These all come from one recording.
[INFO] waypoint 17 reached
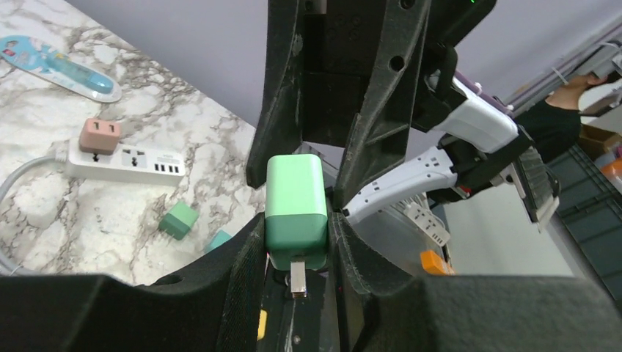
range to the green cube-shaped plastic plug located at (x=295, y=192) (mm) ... 136
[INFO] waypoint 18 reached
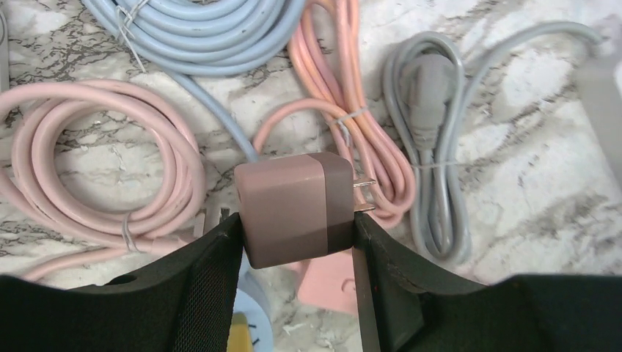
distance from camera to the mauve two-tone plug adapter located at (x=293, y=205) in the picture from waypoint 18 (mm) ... 129
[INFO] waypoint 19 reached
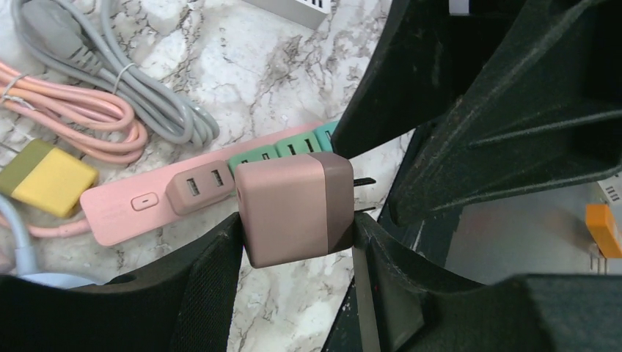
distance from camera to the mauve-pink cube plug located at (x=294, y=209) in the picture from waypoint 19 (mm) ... 123
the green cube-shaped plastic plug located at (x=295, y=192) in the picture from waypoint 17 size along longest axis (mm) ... 53
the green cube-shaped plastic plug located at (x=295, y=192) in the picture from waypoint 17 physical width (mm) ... 26
